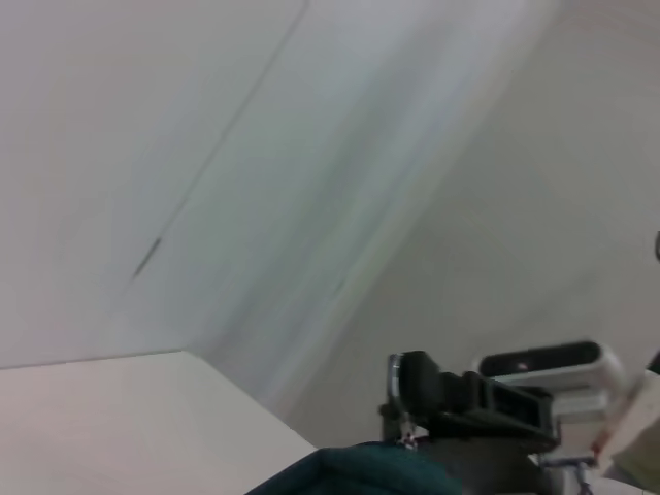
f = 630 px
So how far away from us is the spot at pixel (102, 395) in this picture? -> 23.3 inches
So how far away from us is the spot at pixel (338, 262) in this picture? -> 46.5 inches
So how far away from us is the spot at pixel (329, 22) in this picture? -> 24.9 inches
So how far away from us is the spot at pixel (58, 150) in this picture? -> 16.9 inches
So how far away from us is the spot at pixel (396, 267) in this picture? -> 62.3 inches
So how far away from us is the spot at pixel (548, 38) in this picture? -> 60.4 inches
